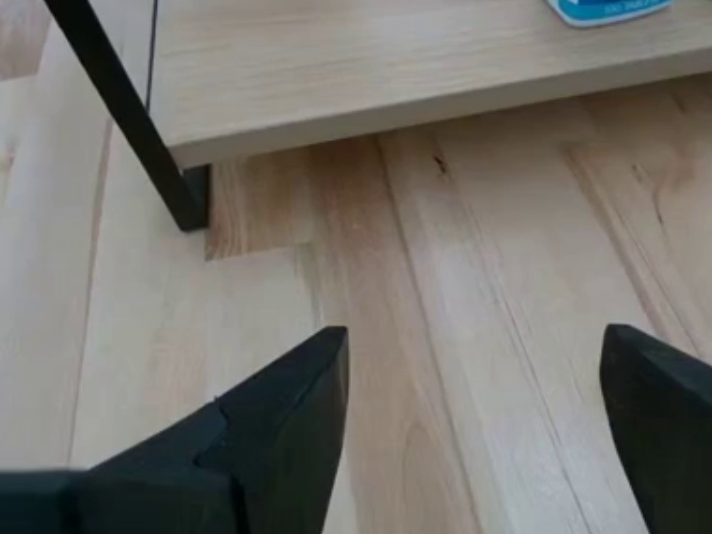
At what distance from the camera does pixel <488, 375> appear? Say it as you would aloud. Twenty-one centimetres.
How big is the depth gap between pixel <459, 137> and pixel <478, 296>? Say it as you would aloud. Five centimetres.
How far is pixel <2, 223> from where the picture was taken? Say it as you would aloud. Twenty-eight centimetres.
